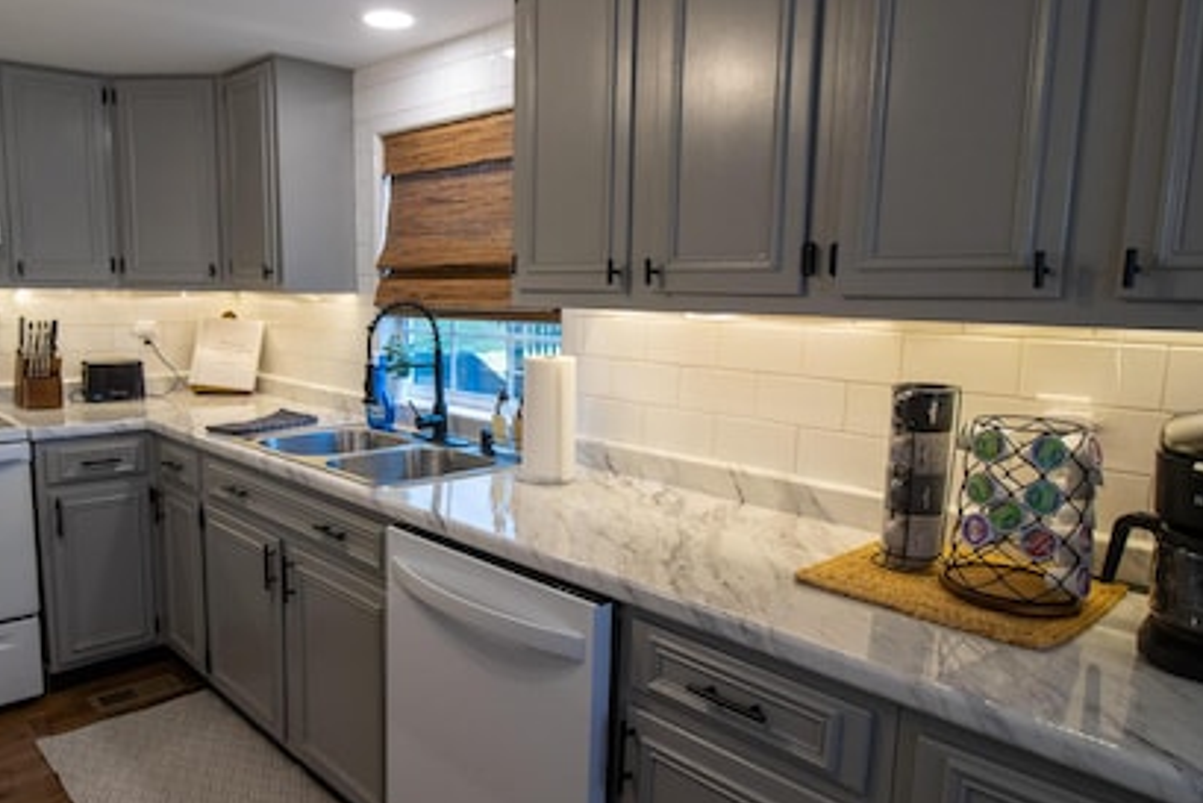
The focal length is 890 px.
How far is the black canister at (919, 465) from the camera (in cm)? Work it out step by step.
Endpoints: (926, 382), (912, 571)
Actual size ≈ 33.3 cm
Apparent size = sqrt((926 - 912)^2 + (571 - 382)^2) = 190 px
Depth = focal length * actual size / apparent size = 890 * 33.3 / 190 = 156.0 cm
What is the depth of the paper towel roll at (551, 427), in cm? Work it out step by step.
Endpoints: (550, 356), (546, 484)
Actual size ≈ 31.4 cm
Apparent size = sqrt((550 - 546)^2 + (484 - 356)^2) = 128 px
Depth = focal length * actual size / apparent size = 890 * 31.4 / 128 = 218.3 cm
